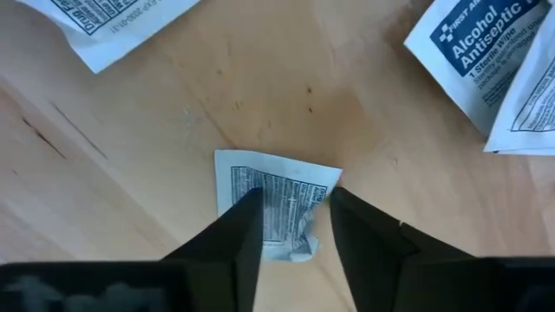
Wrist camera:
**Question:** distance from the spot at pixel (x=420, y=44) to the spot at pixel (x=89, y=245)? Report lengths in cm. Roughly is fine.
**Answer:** They're about 14 cm apart.

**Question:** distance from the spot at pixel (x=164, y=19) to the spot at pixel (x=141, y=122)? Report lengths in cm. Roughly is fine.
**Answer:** They're about 3 cm apart.

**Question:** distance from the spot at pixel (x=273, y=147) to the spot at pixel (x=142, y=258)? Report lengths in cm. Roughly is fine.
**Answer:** They're about 7 cm apart.

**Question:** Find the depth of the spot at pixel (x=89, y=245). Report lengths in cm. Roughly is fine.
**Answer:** Roughly 11 cm.

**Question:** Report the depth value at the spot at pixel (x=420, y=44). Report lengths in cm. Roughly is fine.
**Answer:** Somewhere near 8 cm.

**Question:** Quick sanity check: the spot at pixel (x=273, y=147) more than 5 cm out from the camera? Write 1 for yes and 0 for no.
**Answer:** 1

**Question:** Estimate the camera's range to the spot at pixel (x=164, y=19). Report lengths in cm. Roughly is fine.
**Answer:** 8 cm from the camera.

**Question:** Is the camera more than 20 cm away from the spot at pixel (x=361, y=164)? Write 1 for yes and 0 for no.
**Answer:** 0

